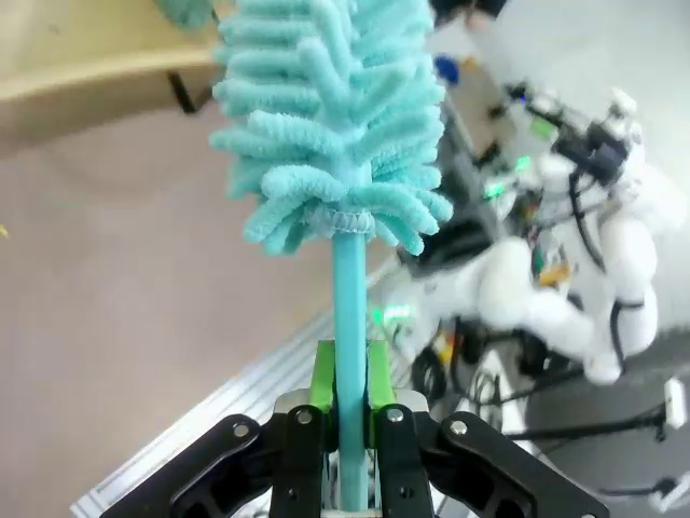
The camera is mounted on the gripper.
nearer of the surface at (232, 159) and the teal duster at (329, 130): the teal duster at (329, 130)
the surface at (179, 229)-to-surface at (515, 247) depth gap: 342 mm
the surface at (211, 305) minus the surface at (61, 174) depth: 133 mm
the surface at (484, 123) compared to the surface at (236, 358), nearer: the surface at (236, 358)
the surface at (61, 174) to the teal duster at (329, 130) straight line: 521 mm
